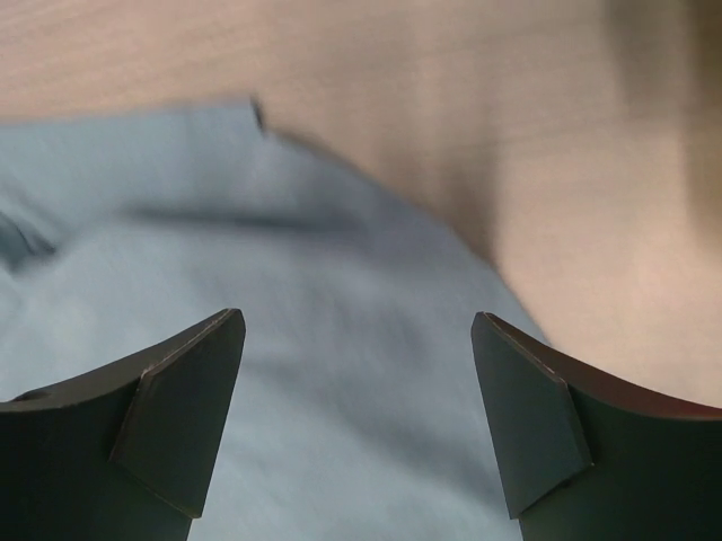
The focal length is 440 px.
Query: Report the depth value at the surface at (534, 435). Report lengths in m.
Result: 0.098 meters
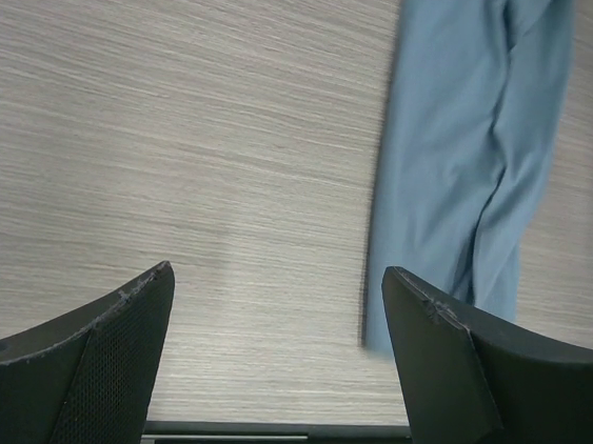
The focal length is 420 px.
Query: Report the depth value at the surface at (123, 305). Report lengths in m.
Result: 0.101 meters
